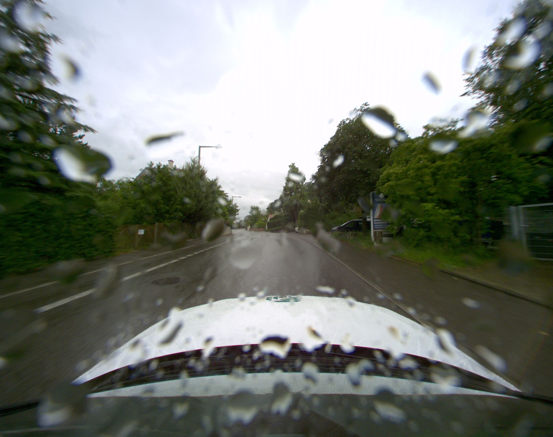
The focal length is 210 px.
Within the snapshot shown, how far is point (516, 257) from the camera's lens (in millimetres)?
6364

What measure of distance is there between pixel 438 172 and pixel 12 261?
12.6 m

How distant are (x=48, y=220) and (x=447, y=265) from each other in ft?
37.6

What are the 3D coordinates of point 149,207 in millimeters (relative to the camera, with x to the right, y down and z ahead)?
(-7851, -598, 12412)

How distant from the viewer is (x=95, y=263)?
7077mm

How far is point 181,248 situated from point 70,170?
18.9 feet

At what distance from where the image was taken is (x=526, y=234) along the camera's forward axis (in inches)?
253

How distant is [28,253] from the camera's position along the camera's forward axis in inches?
224

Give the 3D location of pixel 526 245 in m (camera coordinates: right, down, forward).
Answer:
(7.61, 0.85, 6.39)

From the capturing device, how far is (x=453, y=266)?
550 centimetres

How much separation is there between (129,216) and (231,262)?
7365 millimetres

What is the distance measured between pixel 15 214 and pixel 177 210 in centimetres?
776

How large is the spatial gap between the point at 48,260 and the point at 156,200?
21.7ft

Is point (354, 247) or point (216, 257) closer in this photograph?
point (216, 257)

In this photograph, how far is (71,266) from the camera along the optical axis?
6655 millimetres

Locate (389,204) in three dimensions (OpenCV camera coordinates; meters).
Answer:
(4.97, -0.55, 9.39)

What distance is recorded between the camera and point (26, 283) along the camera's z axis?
5574mm

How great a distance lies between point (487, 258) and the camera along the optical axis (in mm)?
6758

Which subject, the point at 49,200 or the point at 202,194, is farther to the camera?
the point at 202,194

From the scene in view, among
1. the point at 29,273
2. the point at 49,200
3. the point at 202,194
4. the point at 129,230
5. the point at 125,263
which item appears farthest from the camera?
the point at 202,194

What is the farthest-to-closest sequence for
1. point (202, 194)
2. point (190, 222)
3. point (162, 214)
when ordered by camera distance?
1. point (190, 222)
2. point (202, 194)
3. point (162, 214)

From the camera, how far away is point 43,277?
5774mm

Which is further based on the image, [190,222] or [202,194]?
[190,222]
